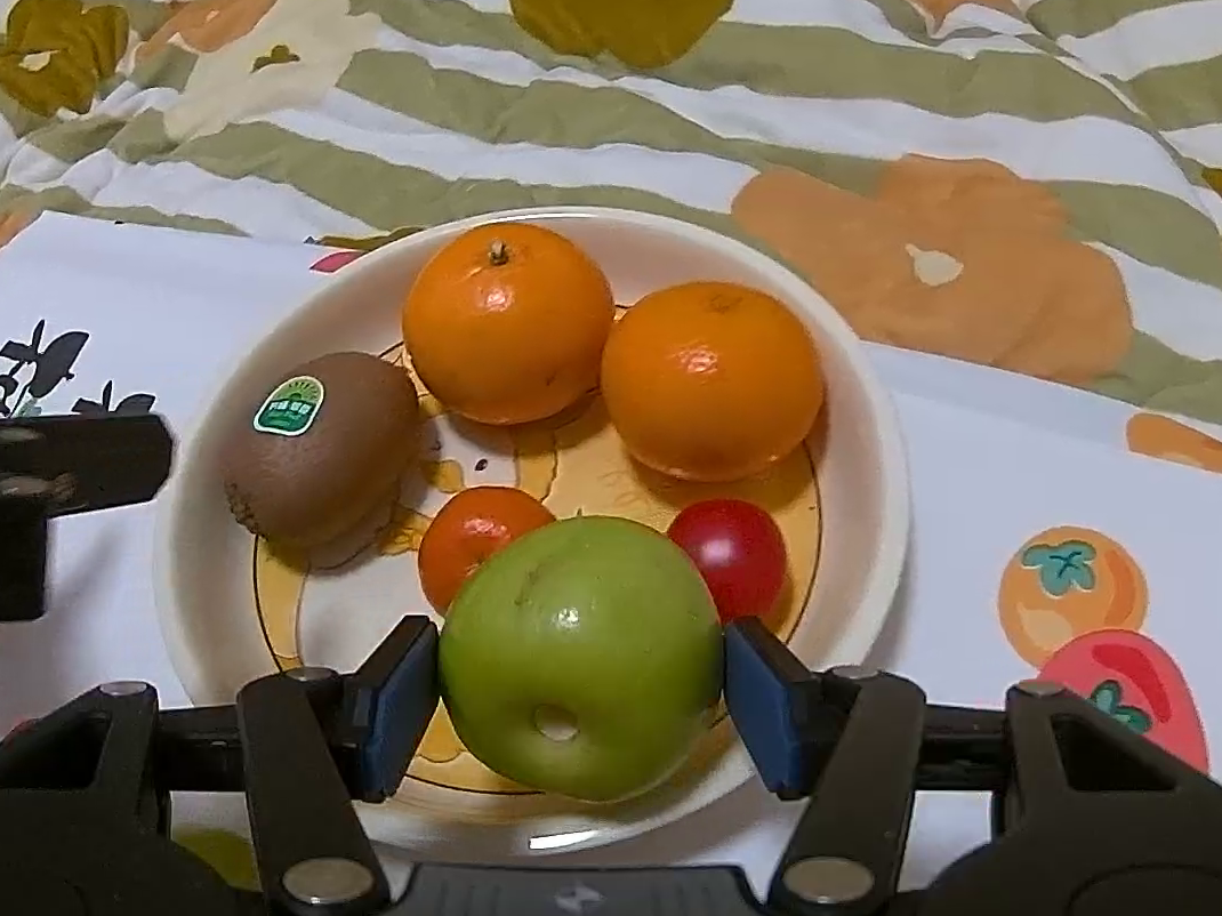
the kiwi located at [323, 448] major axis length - 2.4 inches
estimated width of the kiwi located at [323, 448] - 1.7 inches
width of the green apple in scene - 1.7 inches
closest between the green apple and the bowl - the green apple
